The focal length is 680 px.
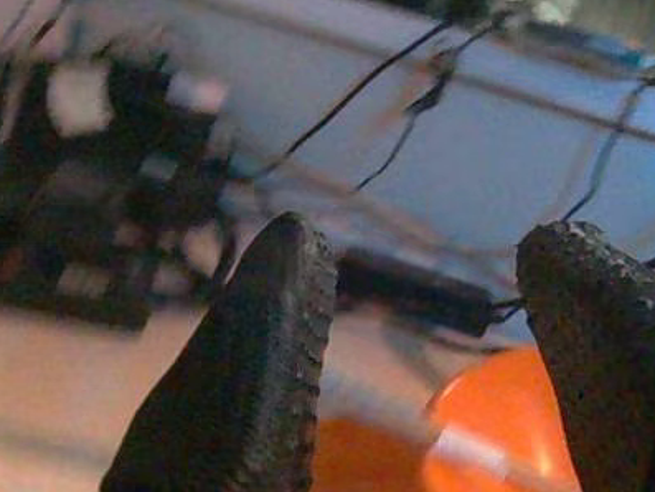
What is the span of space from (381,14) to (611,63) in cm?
19.3

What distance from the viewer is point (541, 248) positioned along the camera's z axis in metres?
0.096

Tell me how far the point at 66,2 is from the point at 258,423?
681mm

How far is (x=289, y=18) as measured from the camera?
586 mm

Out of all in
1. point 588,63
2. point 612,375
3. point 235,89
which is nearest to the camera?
point 612,375

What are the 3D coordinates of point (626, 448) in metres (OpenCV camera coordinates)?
(0.031, 0.021, 0.067)

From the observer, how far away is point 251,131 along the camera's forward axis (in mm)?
625

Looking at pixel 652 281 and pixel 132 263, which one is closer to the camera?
pixel 652 281

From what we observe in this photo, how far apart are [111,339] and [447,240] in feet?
1.034

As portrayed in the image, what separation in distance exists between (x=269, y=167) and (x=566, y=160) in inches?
10.40

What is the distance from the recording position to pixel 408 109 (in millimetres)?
572

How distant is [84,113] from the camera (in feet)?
1.710

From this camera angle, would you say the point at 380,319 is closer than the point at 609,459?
No

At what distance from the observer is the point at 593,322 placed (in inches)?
3.03

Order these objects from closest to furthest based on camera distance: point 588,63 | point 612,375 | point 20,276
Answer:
point 612,375 → point 20,276 → point 588,63

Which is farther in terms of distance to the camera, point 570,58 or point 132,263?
point 570,58

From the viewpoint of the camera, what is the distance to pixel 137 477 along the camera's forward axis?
0.208 feet

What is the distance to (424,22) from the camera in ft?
1.783

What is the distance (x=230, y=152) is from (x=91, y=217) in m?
0.239

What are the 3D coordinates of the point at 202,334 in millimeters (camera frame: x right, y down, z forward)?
(-14, 10, 75)

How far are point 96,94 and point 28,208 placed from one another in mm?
179

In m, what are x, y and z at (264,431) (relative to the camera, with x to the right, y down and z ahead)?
(-0.006, 0.018, 0.065)

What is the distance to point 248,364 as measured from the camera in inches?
2.71
